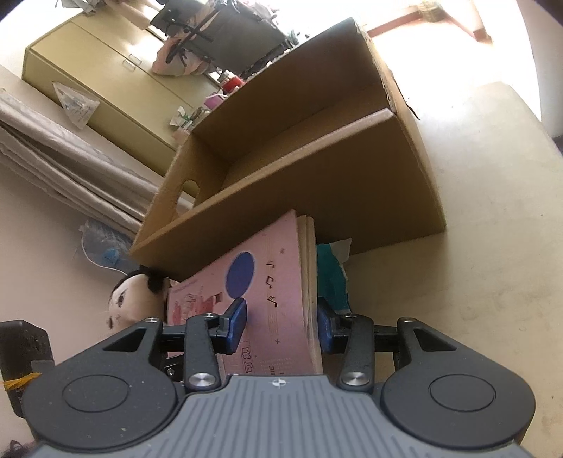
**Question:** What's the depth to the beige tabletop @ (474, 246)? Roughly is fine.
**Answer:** Approximately 15 cm

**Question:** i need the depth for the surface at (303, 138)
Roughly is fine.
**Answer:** Approximately 37 cm

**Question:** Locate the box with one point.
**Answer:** (299, 158)

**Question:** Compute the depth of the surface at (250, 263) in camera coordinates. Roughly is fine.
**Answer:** Approximately 16 cm

